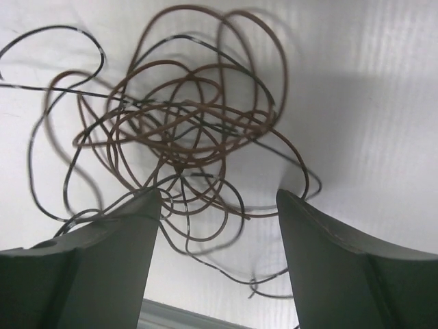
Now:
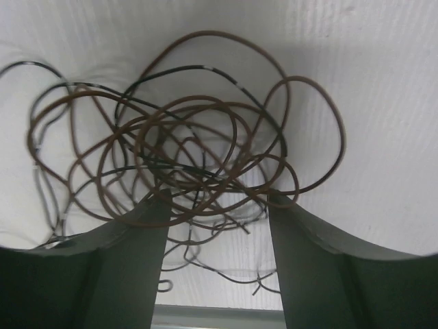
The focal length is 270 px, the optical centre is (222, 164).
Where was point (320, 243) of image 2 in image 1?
on the gripper
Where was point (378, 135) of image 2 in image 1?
out of view
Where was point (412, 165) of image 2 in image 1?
out of view
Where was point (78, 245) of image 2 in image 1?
on the gripper
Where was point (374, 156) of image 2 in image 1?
out of view
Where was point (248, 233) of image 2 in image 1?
hidden
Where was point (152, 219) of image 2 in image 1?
on the gripper
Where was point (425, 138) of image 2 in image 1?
out of view
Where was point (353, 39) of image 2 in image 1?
out of view
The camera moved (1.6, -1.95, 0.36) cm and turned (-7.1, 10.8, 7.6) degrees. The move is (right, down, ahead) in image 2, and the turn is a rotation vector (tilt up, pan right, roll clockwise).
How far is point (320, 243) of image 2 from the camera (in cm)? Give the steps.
Match in image 1: it moves with the camera, so can't triangulate
Estimated depth ≈ 7.8 cm
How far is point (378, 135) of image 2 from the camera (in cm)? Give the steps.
Match in image 1: out of view, so can't triangulate
Estimated depth ≈ 12.7 cm
